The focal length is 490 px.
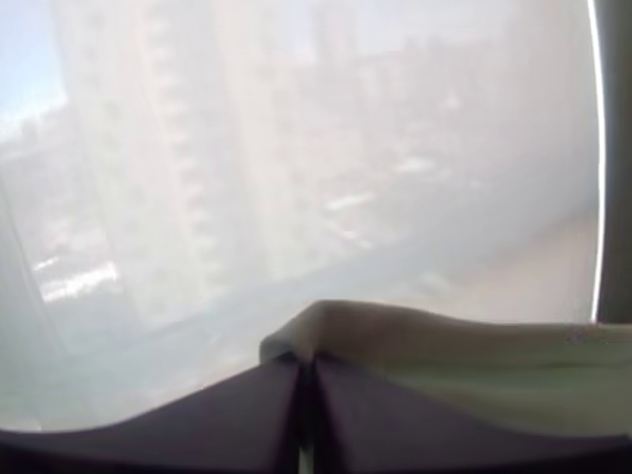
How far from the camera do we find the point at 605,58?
100.5 centimetres

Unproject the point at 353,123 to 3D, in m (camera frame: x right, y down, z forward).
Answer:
(0.061, -0.185, 0.776)

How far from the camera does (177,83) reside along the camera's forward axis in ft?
2.121

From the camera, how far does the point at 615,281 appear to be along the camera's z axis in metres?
1.178

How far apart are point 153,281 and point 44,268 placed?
169 millimetres

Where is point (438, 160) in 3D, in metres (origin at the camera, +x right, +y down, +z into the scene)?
(0.224, -0.141, 0.866)

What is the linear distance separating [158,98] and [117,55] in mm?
86

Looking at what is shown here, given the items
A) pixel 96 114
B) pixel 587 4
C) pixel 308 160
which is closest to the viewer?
pixel 96 114

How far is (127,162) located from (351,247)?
398 millimetres

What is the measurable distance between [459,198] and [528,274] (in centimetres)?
31.0

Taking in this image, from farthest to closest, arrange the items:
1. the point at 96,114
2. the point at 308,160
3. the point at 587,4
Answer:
the point at 587,4
the point at 308,160
the point at 96,114

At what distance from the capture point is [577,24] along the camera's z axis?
0.948 m

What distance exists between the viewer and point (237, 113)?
69.5 centimetres

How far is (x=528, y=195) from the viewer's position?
992mm

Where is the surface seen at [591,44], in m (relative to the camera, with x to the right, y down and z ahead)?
(0.673, -0.467, 0.981)

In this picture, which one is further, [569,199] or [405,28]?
[569,199]

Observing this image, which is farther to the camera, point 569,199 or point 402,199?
point 569,199

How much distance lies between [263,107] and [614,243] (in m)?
1.025

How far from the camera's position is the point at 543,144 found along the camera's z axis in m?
0.978

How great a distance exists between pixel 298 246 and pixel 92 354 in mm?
378

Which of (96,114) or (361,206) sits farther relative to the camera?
(361,206)

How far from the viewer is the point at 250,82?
69.0 cm

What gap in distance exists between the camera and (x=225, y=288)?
76.0 cm
